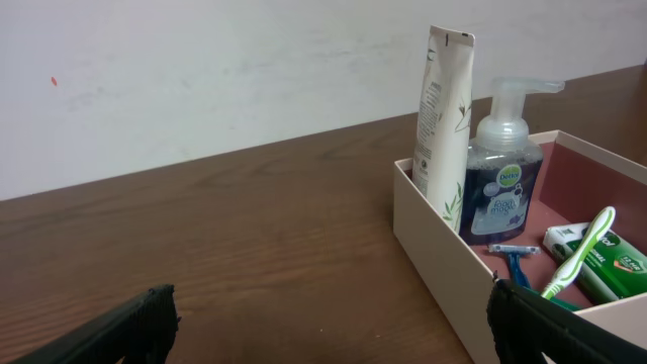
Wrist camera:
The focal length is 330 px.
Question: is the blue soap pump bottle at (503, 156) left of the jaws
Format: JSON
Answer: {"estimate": false}

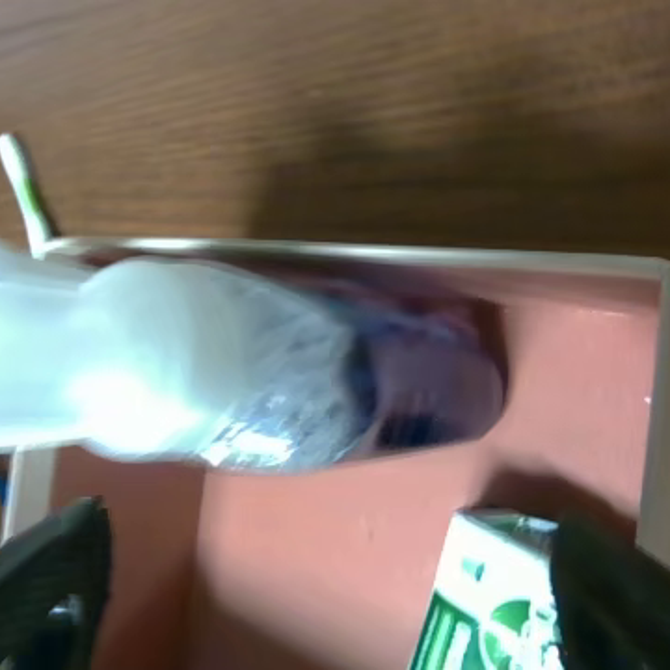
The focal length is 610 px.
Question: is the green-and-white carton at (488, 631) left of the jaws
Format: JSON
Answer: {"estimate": false}

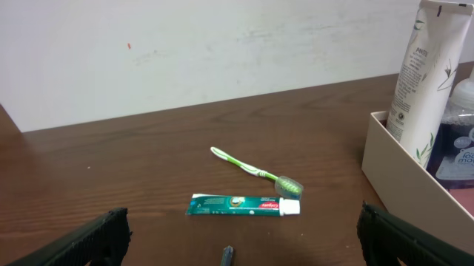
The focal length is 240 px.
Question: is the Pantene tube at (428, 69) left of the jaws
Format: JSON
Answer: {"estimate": false}

